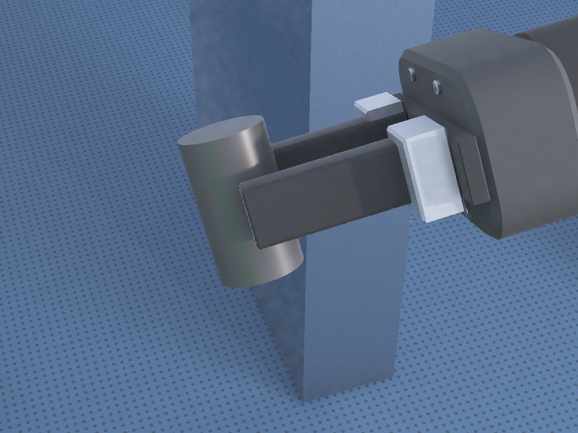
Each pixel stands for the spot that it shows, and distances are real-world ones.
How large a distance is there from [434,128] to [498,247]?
1.882m

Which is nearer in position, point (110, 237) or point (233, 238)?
point (233, 238)

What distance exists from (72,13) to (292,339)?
1.306m

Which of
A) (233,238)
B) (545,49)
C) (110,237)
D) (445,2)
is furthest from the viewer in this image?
(445,2)

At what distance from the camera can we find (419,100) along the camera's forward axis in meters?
0.393

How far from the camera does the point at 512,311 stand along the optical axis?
6.739ft

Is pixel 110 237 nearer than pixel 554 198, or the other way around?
pixel 554 198

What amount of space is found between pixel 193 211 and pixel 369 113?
1877mm

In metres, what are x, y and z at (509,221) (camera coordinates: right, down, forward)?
(0.069, 0.002, 0.340)

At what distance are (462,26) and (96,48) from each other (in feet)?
3.009

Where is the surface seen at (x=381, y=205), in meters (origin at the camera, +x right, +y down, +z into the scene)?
(0.030, -0.004, 0.350)

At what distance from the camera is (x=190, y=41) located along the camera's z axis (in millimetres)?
2702

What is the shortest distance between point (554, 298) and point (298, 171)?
5.946 feet

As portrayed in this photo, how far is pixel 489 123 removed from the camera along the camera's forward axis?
329 millimetres

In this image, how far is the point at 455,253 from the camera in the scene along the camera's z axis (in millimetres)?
2165

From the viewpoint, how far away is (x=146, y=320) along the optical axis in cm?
203.3

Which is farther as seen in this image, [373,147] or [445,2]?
[445,2]

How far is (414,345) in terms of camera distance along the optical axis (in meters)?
1.993

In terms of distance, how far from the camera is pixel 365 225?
1.646 m

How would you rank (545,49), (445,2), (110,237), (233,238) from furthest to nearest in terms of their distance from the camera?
(445,2) → (110,237) → (233,238) → (545,49)

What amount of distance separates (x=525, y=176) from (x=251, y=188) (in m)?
0.085

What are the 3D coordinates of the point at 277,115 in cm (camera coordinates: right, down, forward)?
(-1.7, -14.9, 161.6)

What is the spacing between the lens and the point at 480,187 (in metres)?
0.333
